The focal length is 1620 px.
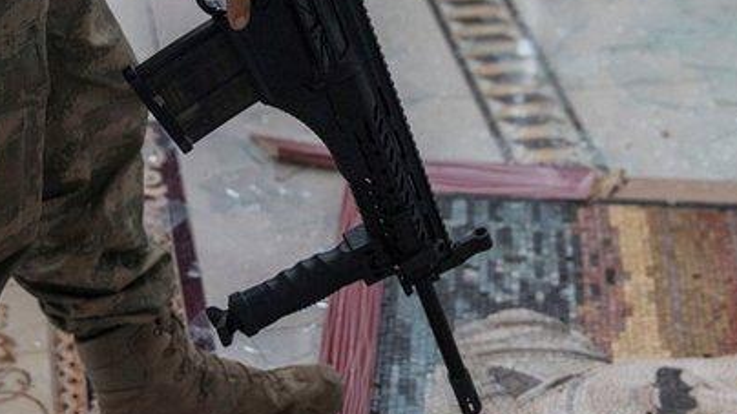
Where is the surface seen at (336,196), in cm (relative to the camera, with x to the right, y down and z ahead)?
(-4, -2, 224)

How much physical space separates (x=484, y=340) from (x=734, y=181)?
54 centimetres

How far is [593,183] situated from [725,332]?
1.12 ft

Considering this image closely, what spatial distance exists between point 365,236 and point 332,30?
9.0 inches

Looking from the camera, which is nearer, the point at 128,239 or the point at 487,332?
the point at 128,239

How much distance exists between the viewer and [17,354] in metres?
1.96

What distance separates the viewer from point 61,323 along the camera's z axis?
1684 mm

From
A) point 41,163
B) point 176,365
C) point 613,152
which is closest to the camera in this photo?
point 41,163

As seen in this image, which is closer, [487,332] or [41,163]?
[41,163]

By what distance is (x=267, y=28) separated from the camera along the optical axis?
141cm

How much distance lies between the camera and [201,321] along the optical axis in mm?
1988

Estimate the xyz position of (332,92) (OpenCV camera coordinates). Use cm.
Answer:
(-3, -10, 146)

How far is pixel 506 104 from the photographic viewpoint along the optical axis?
247cm

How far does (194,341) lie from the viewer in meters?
1.94

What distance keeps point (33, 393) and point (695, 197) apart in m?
0.92

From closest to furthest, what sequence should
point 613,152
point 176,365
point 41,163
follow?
point 41,163, point 176,365, point 613,152

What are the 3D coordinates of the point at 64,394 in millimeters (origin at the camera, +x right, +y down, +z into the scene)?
(-351, 217, 1893)

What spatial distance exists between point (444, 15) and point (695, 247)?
2.52ft

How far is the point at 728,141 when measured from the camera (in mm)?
2394

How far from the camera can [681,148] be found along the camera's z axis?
2.38 meters

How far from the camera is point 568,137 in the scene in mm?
2399

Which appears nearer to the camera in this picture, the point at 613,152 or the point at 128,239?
the point at 128,239

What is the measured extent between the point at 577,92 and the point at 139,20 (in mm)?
718
